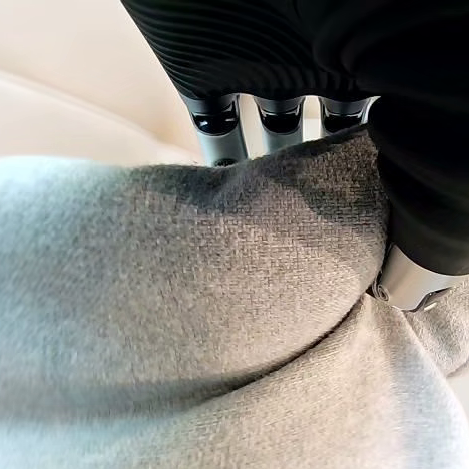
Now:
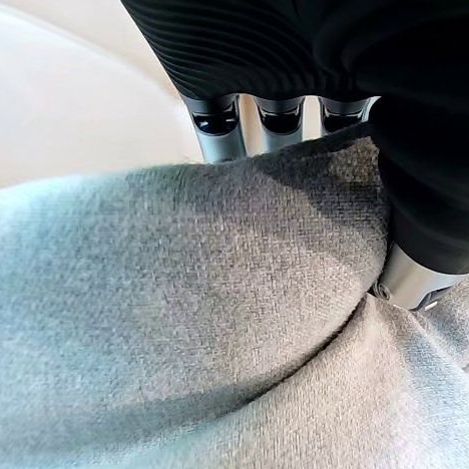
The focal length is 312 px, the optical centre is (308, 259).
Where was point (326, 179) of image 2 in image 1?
moved
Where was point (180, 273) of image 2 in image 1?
moved
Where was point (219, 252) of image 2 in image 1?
moved
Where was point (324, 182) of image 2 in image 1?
moved
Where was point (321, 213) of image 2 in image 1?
moved
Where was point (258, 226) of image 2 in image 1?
moved
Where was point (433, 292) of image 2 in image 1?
on the gripper
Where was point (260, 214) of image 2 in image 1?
moved
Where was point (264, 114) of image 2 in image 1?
on the gripper
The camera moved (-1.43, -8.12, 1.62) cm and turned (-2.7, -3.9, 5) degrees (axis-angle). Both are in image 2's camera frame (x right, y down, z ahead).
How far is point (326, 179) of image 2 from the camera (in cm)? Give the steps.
In image 1: it moved, so can't triangulate
Estimated depth ~ 7.0 cm
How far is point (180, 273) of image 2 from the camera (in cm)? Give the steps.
In image 1: it moved, so can't triangulate
Estimated depth ~ 7.1 cm
